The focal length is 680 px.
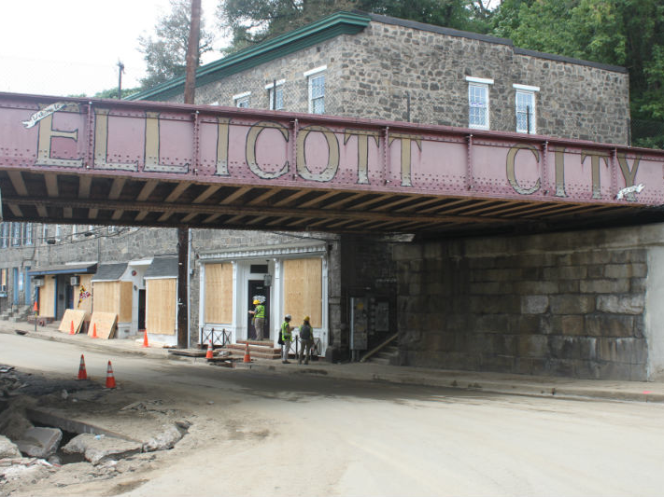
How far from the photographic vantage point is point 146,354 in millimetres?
25960

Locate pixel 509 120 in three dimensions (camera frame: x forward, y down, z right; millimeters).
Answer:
(24103, -4578, 6350)

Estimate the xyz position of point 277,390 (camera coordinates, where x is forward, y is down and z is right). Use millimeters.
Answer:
(15660, 3273, -1247)

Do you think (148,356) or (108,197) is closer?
(108,197)

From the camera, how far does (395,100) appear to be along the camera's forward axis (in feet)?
73.1

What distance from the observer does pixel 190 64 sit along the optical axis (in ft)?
73.7

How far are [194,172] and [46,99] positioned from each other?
2663 mm

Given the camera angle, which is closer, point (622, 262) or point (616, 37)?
point (622, 262)

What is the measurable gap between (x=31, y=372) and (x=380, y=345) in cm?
1055

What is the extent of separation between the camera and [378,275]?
75.6ft

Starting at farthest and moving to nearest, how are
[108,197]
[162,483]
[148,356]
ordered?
[148,356], [108,197], [162,483]

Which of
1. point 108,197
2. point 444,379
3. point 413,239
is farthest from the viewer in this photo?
point 413,239

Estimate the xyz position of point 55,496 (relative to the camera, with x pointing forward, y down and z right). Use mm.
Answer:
(7383, 2679, -2980)

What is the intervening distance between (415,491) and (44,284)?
39.8 metres

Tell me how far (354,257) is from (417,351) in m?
4.02

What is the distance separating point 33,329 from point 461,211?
95.8ft

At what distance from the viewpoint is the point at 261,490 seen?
7.15 metres

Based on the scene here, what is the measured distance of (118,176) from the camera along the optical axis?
11.6 metres

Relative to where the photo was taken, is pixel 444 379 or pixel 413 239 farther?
pixel 413 239

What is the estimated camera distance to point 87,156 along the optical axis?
37.7 feet

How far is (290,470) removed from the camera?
7.97 metres

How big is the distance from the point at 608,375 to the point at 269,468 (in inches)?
397

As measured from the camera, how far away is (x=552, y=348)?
659 inches
